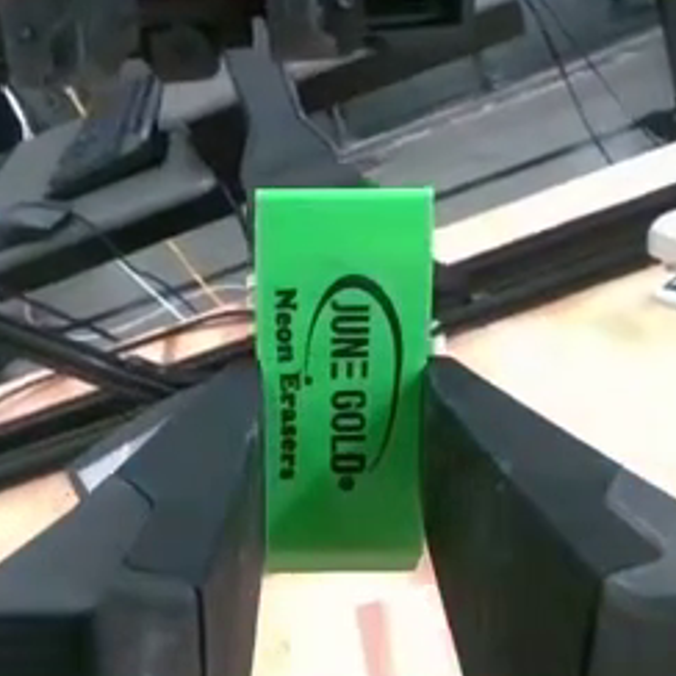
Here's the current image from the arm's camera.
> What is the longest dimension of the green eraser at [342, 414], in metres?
0.044
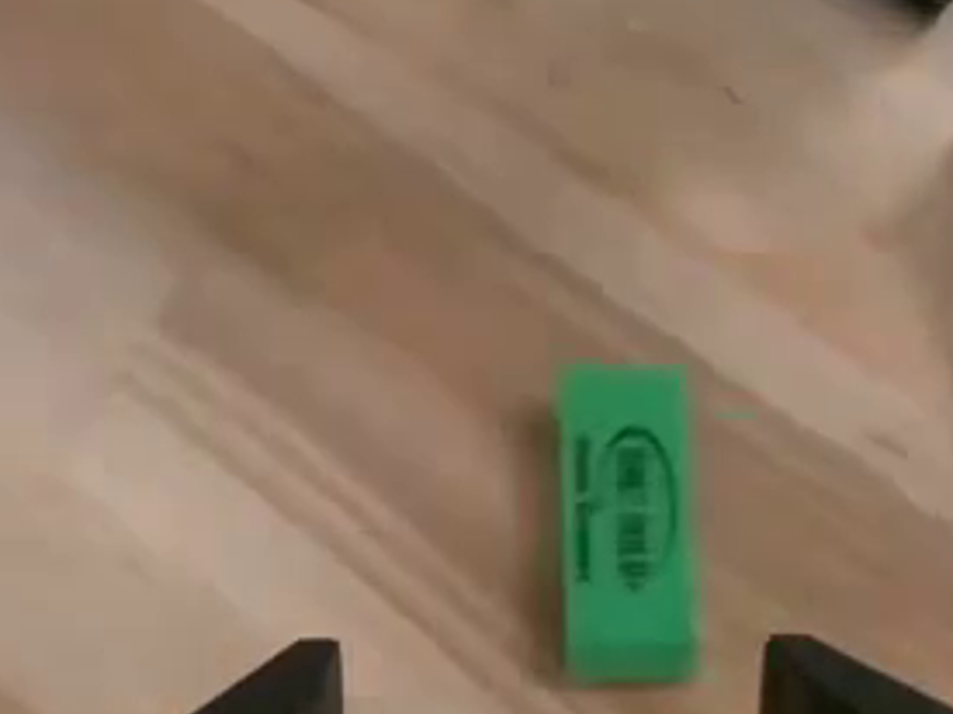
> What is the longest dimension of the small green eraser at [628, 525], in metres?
0.049
